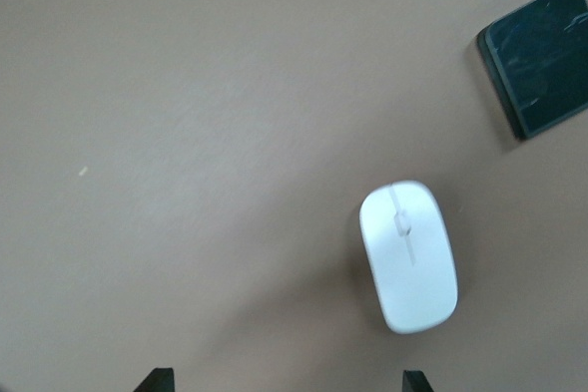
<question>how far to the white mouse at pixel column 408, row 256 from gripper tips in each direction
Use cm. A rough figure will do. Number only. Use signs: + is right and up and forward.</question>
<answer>[8, 4, 11]</answer>
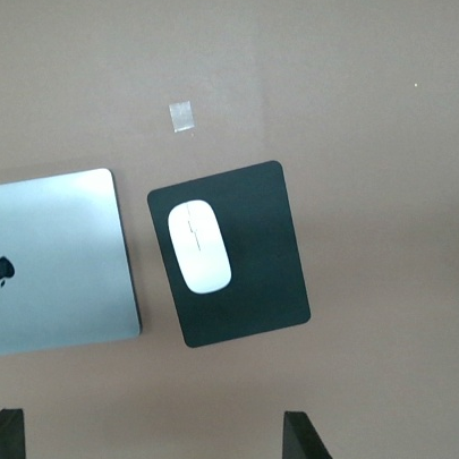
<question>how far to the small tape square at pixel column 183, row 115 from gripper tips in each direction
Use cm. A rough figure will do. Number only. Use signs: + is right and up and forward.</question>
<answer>[1, 19, 35]</answer>
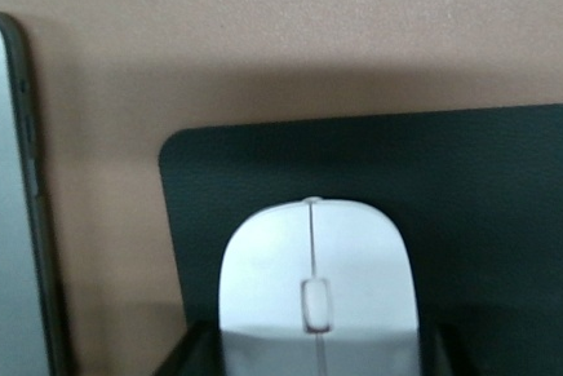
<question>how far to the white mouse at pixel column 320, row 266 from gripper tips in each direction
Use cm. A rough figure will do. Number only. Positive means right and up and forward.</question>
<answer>[0, 3, -2]</answer>
